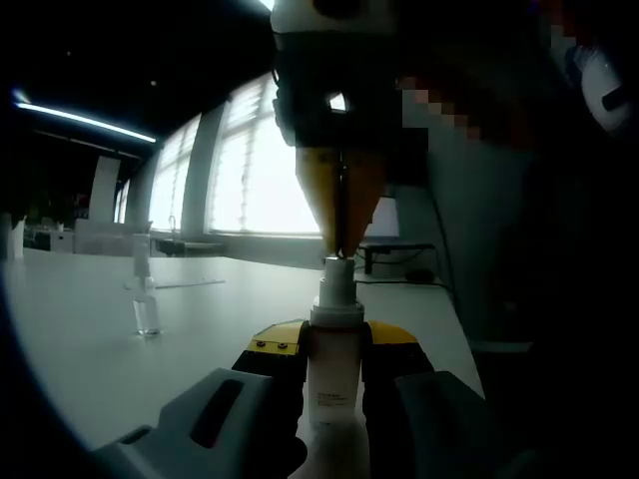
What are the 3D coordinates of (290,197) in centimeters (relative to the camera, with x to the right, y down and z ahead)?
(-25.8, -26.3, 171.0)

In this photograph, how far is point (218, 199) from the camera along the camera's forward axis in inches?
86.27

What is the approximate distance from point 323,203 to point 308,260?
1.40m

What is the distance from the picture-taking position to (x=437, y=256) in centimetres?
87.7

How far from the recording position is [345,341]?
0.09 m

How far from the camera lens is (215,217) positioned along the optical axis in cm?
218.5

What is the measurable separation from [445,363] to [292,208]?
5.243 feet

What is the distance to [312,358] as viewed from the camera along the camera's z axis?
93mm

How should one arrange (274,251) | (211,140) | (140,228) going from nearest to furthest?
(274,251), (211,140), (140,228)

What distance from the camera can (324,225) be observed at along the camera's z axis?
103mm

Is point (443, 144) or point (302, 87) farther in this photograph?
point (443, 144)

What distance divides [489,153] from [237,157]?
225.2 centimetres

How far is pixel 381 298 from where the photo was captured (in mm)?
449

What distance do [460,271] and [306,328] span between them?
962 millimetres

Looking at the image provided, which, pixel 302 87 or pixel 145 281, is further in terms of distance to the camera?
pixel 145 281

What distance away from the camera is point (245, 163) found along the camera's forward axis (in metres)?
2.01

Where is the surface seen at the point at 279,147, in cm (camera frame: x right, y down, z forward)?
(-39.2, -75.6, 183.2)
